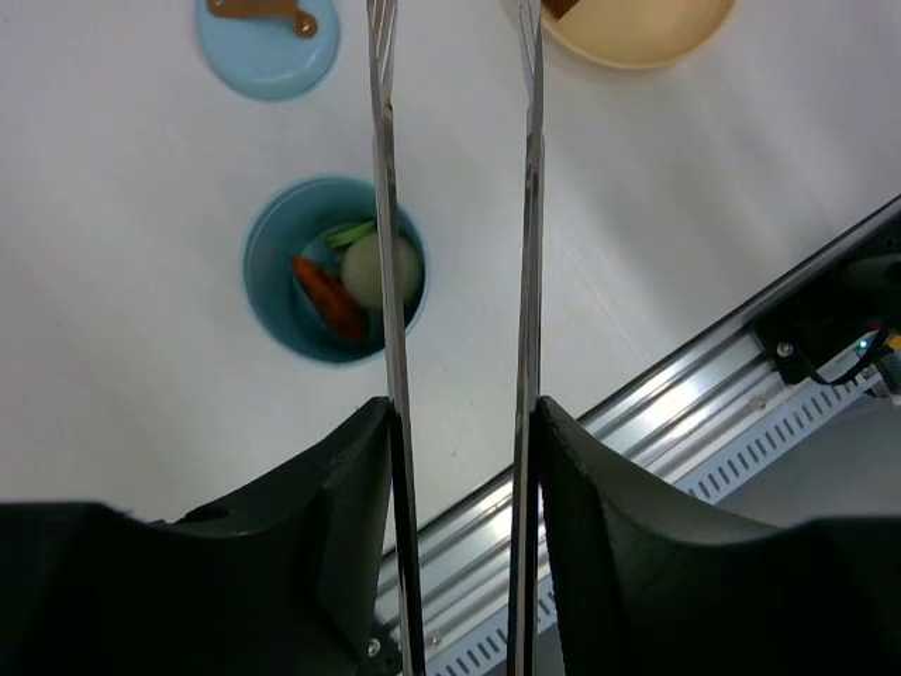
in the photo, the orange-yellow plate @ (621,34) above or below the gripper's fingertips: above
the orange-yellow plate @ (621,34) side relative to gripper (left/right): right
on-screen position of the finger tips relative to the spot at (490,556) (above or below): above
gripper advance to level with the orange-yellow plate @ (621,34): 41.8 cm
